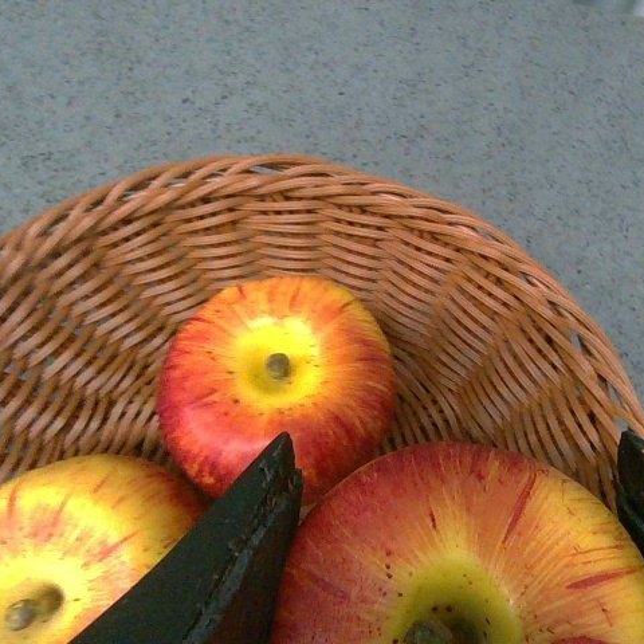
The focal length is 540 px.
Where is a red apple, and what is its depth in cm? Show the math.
Location: (282, 354)
Edges: (160, 381), (394, 395)
Size in the image = √((394 − 160)² + (395 − 381)²) = 234 px
Physical size ≈ 6.6 cm
Distance = focal length × physical size ÷ size in the image = 540 × 6.6 ÷ 234 = 15.2 cm
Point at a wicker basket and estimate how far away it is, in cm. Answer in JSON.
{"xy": [82, 295], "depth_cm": 18.4}
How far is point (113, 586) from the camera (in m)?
0.125
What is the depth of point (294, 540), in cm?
8.8
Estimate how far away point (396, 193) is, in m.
0.193
